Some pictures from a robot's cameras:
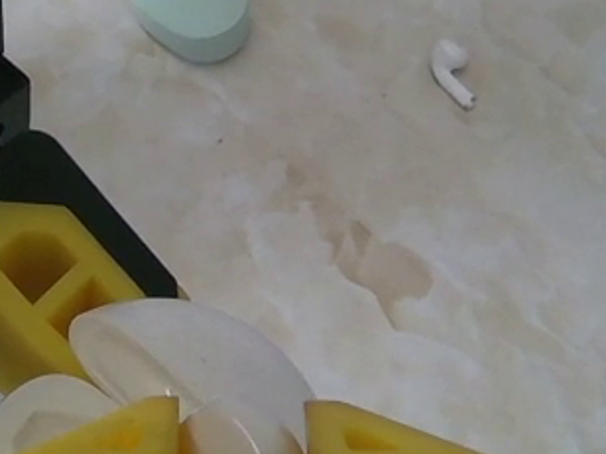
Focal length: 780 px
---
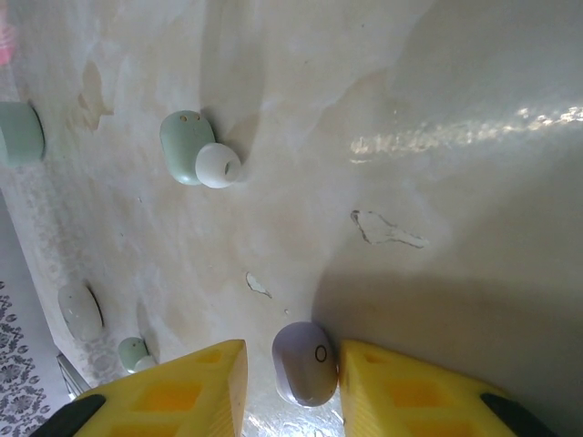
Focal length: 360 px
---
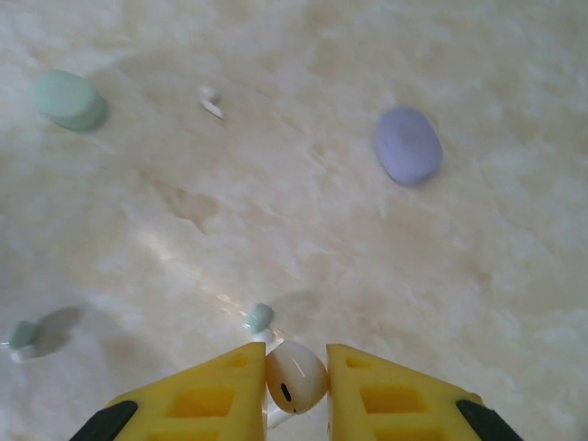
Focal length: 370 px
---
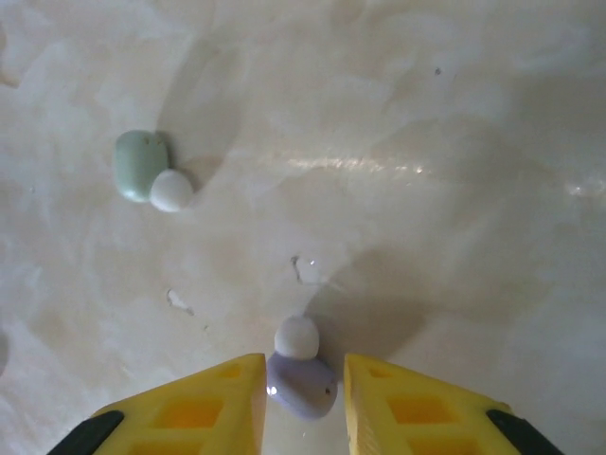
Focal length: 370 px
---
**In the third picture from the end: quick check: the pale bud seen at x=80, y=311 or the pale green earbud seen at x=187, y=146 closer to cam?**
The pale green earbud.

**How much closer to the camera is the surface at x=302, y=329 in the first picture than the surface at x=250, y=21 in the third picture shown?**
0.05 meters.

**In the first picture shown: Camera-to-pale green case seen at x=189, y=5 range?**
Approx. 0.33 meters.

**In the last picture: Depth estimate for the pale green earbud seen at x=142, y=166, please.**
Approx. 0.11 meters.

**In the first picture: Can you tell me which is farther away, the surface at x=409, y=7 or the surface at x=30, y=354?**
The surface at x=409, y=7.

